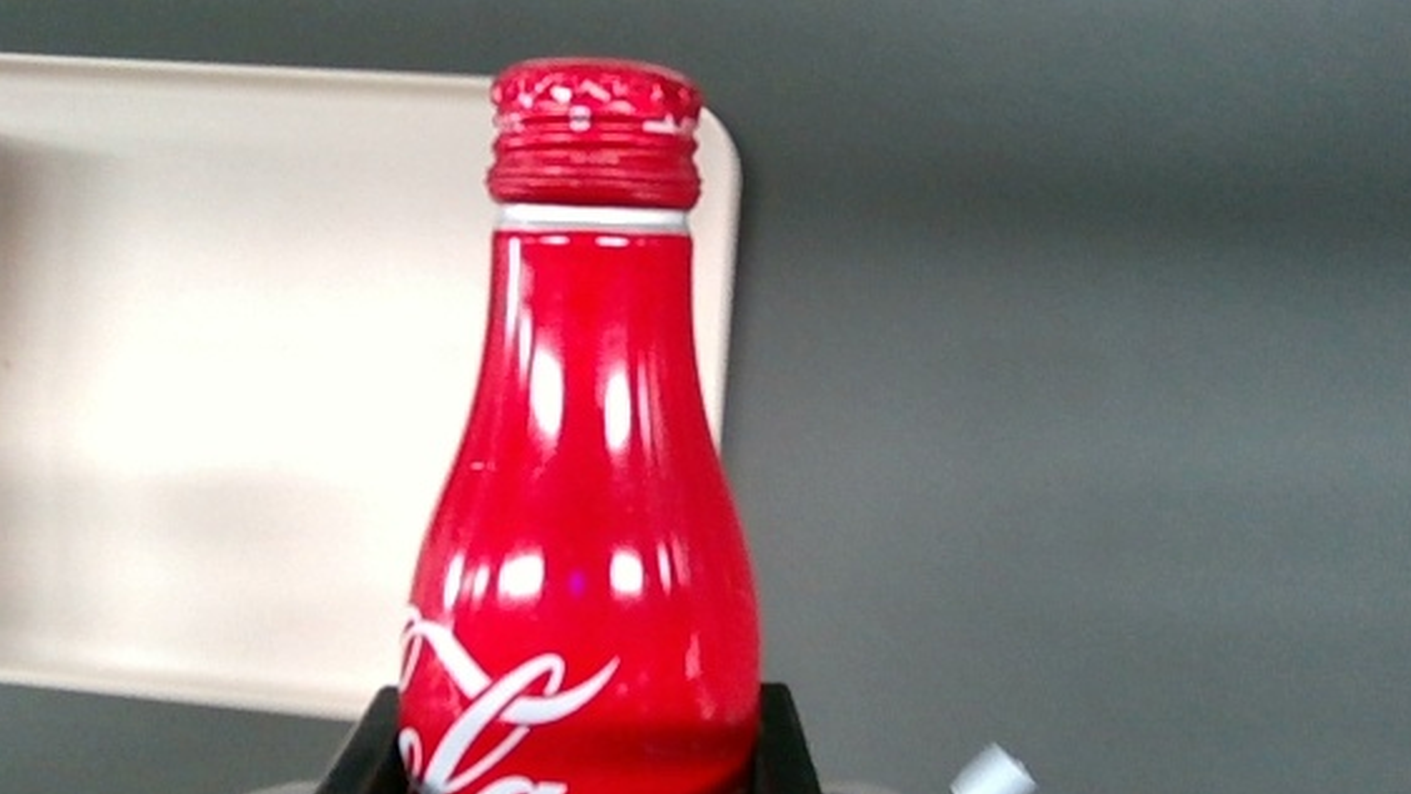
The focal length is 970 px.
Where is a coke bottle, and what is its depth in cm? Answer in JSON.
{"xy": [583, 624], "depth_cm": 11.2}
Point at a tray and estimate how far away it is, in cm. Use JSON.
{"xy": [227, 260], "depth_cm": 41.1}
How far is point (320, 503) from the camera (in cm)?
41.5
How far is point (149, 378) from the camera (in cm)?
41.7
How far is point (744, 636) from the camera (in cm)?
12.4
